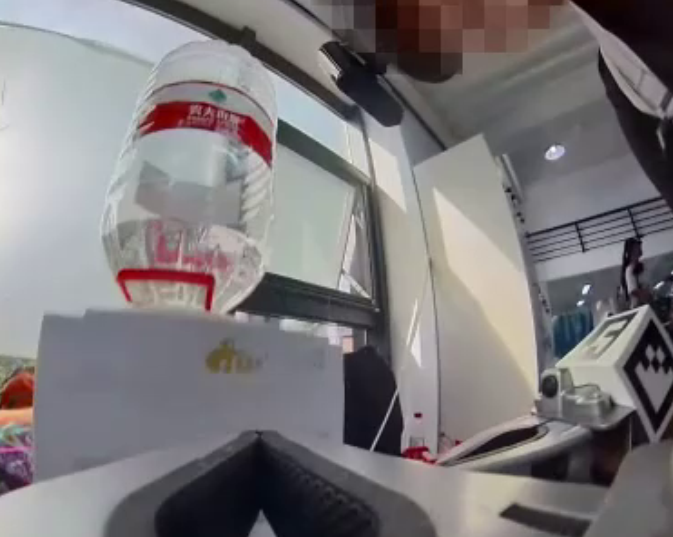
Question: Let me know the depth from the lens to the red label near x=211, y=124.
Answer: Approximately 28.8 centimetres.

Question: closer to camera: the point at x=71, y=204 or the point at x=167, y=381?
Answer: The nearer one is the point at x=167, y=381.

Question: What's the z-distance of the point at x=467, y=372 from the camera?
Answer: About 115.3 centimetres from the camera.

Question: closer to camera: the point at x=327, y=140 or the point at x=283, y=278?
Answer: The point at x=283, y=278 is the nearer one.

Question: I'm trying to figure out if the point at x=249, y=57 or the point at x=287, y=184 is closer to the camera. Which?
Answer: The point at x=249, y=57, it seems.

